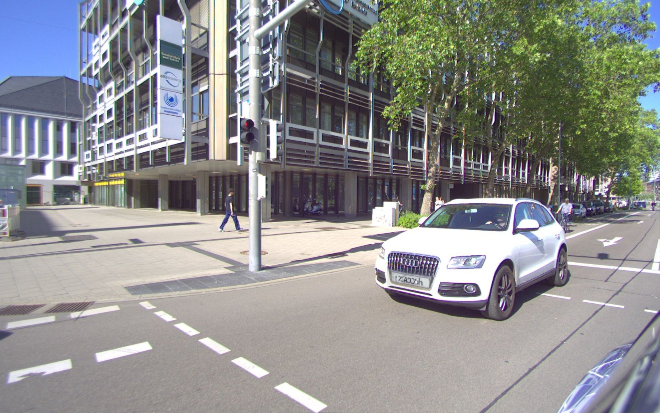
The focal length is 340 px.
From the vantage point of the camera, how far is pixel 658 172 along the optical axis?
190ft

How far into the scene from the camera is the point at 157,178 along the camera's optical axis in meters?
29.3

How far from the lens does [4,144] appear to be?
49.0 m

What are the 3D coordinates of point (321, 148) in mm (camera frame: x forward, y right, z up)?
(19583, -258, 2966)

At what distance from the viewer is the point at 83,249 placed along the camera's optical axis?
31.2ft

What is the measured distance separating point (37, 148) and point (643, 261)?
220 ft

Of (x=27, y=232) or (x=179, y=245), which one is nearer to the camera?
(x=179, y=245)

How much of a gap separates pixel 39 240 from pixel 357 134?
1807 cm

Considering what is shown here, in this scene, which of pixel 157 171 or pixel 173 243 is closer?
pixel 173 243

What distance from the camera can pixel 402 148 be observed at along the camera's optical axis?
102 ft

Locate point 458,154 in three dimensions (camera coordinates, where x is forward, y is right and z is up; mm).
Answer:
(32492, 12604, 4386)

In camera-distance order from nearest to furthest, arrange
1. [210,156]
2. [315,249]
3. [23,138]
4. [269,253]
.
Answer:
[269,253] → [315,249] → [210,156] → [23,138]

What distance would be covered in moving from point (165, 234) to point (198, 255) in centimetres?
453

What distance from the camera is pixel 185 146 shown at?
1575 cm

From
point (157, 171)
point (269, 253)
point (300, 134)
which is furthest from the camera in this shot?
point (157, 171)

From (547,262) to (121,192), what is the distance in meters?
40.2

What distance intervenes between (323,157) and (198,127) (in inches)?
297

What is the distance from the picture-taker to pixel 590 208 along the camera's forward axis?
1392 inches

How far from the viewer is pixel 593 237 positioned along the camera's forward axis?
49.5ft

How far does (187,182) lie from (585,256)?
37465 millimetres

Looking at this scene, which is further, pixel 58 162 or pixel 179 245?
pixel 58 162

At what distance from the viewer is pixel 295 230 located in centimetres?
1494

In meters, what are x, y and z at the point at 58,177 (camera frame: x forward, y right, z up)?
(52.75, -41.28, 3.66)
